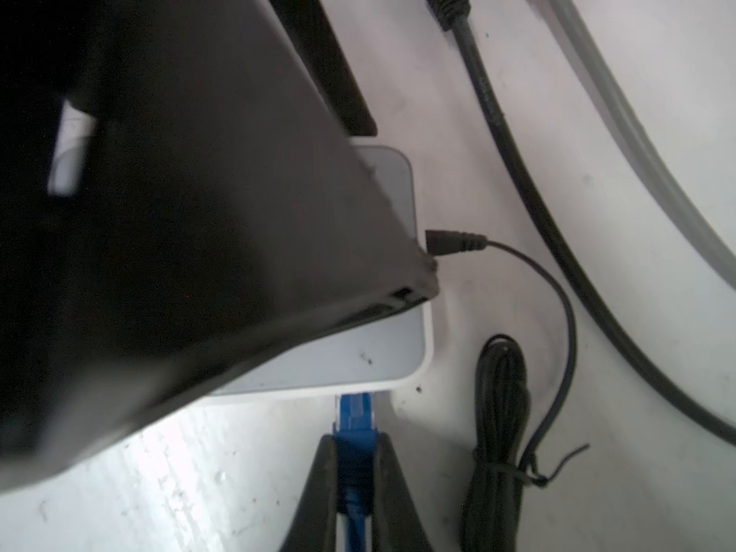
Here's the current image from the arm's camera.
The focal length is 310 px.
Can you tell me whether the spot at pixel (150, 490) or the spot at pixel (380, 99) is closer to the camera?
A. the spot at pixel (380, 99)
B. the spot at pixel (150, 490)
Answer: B
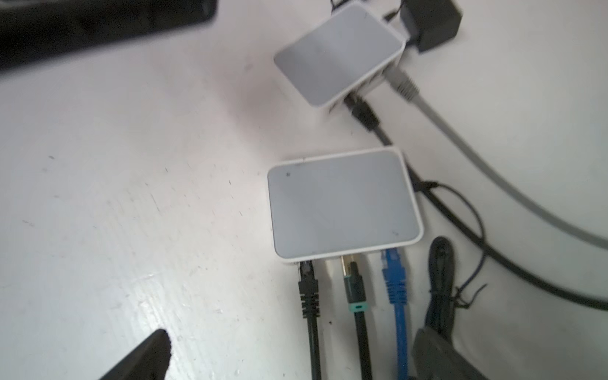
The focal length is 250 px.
Can you tell me whether the spot at pixel (396, 296) or the spot at pixel (353, 45) is closer to the camera?
A. the spot at pixel (396, 296)
B. the spot at pixel (353, 45)
Answer: A
